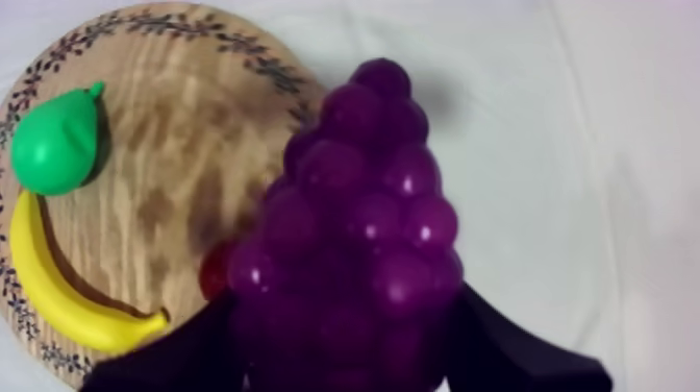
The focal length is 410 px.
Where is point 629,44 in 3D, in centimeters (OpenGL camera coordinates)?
(26.2, 14.9, -31.2)

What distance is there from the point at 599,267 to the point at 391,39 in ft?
0.896

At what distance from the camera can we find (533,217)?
31.1cm

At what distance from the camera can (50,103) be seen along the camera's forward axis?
0.666 ft

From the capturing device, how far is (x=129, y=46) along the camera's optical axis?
0.249 meters

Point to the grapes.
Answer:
(359, 240)

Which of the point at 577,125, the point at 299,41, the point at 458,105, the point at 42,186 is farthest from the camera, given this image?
the point at 577,125

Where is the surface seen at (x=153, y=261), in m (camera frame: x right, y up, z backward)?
(-0.145, -0.045, -0.254)

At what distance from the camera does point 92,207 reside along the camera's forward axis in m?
0.245

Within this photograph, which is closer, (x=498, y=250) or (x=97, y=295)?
(x=97, y=295)

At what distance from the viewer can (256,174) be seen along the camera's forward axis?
268 mm

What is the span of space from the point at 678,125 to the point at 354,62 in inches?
12.74

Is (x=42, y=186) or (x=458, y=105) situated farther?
(x=458, y=105)

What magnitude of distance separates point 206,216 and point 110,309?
98mm

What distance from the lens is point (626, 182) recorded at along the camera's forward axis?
12.92 inches

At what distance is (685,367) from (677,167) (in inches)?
8.53

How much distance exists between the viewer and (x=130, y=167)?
252 mm

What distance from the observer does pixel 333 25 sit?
0.922 ft
